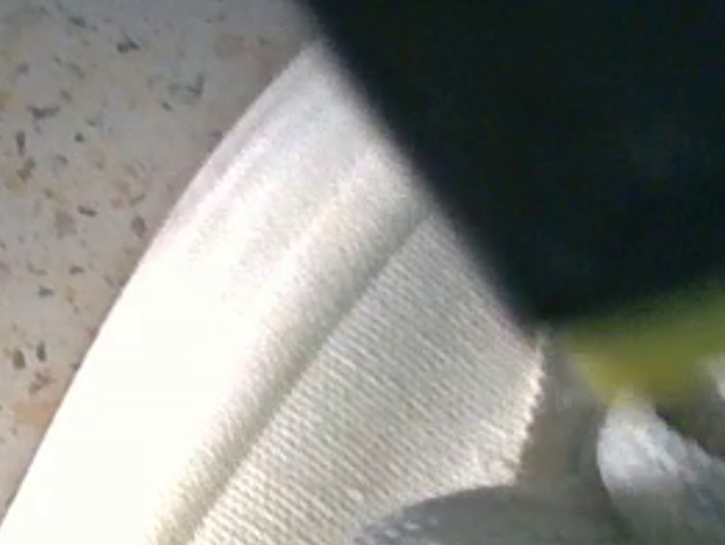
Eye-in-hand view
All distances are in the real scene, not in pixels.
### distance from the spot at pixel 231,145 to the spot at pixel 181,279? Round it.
~1 in

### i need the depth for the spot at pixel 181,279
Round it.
~5 in

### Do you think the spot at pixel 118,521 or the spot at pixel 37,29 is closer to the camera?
The spot at pixel 118,521

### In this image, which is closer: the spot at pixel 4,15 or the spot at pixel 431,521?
The spot at pixel 431,521

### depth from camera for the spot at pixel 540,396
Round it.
~5 in

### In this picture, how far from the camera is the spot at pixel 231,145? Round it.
~6 in

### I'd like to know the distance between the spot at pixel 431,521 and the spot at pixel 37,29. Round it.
~3 in

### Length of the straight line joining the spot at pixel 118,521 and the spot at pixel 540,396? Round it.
~2 in

